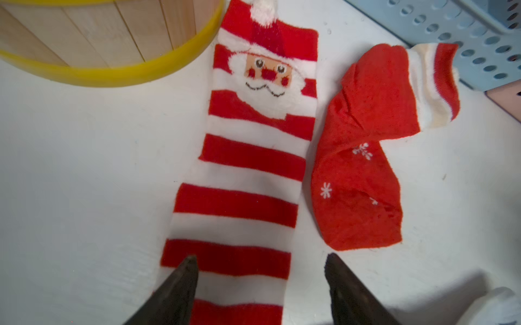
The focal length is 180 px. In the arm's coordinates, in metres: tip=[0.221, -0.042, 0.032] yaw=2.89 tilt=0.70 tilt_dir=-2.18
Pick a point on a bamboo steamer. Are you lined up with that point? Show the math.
Bamboo steamer: at (113, 42)
Spot straight below the gripper: (250, 251)
Error right in the picture ≈ -0.074 m
Error up in the picture ≈ 0.100 m
Picture right, in the arm's axes = (cos(yaw), sin(yaw)) = (cos(2.89), sin(2.89)) = (-0.969, 0.249)
Picture up, in the arm's axes = (-sin(yaw), cos(yaw)) = (-0.249, -0.969)
Move = error right × picture right + error up × picture up = -0.074 × (-0.969, 0.249) + 0.100 × (-0.249, -0.969) = (0.047, -0.115) m
Goal = tip + move = (0.221, -0.042) + (0.047, -0.115) = (0.268, -0.157) m
Length of the move = √(0.047² + (-0.115)²) = 0.124 m
Lined up (within 0.02 m)? 0.124 ≥ 0.02, so no
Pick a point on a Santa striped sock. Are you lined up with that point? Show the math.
Santa striped sock: at (253, 157)
Spot straight below the gripper: (250, 251)
Error right in the picture ≈ 0.001 m
Error up in the picture ≈ 0.055 m
Picture right, in the arm's axes = (cos(yaw), sin(yaw)) = (cos(2.89), sin(2.89)) = (-0.969, 0.249)
Picture up, in the arm's axes = (-sin(yaw), cos(yaw)) = (-0.249, -0.969)
Move = error right × picture right + error up × picture up = 0.001 × (-0.969, 0.249) + 0.055 × (-0.249, -0.969) = (-0.015, -0.053) m
Goal = tip + move = (0.221, -0.042) + (-0.015, -0.053) = (0.206, -0.095) m
Length of the move = √((-0.015)² + (-0.053)²) = 0.055 m
Lined up (within 0.02 m)? 0.055 ≥ 0.02, so no
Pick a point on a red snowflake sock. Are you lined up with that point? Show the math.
Red snowflake sock: at (361, 174)
Spot straight below the gripper: (250, 251)
Error right in the picture ≈ 0.084 m
Error up in the picture ≈ 0.046 m
Picture right, in the arm's axes = (cos(yaw), sin(yaw)) = (cos(2.89), sin(2.89)) = (-0.969, 0.249)
Picture up, in the arm's axes = (-sin(yaw), cos(yaw)) = (-0.249, -0.969)
Move = error right × picture right + error up × picture up = 0.084 × (-0.969, 0.249) + 0.046 × (-0.249, -0.969) = (-0.093, -0.024) m
Goal = tip + move = (0.221, -0.042) + (-0.093, -0.024) = (0.128, -0.066) m
Length of the move = √((-0.093)² + (-0.024)²) = 0.096 m
Lined up (within 0.02 m)? 0.096 ≥ 0.02, so no
